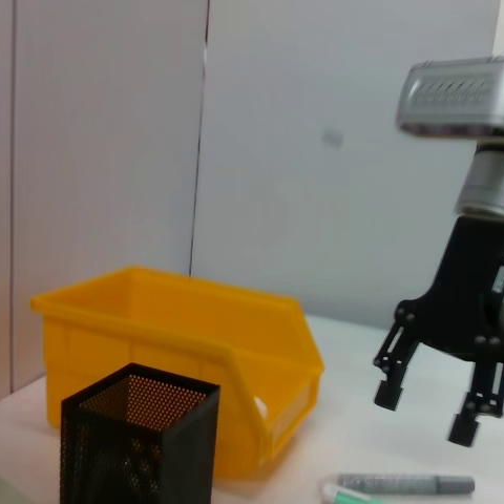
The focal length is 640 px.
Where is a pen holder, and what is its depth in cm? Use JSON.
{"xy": [140, 429], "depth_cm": 36.9}
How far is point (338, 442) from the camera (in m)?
0.588
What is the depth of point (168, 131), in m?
0.849
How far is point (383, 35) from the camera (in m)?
0.888
